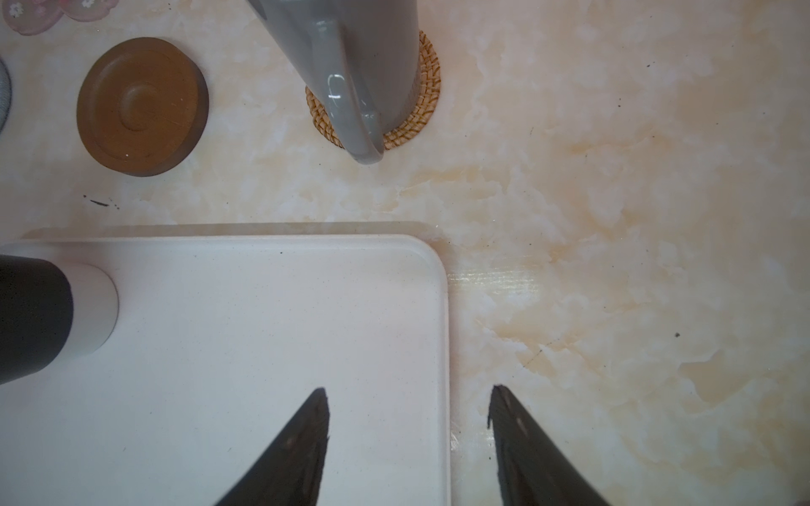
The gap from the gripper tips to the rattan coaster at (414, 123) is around 18.0 centimeters.
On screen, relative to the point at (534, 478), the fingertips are higher.
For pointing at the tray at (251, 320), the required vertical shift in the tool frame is down.
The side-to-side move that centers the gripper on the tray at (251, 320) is 11.7 centimeters to the left.
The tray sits 21.6 centimeters from the camera.
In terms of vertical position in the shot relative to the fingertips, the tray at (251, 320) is further up.
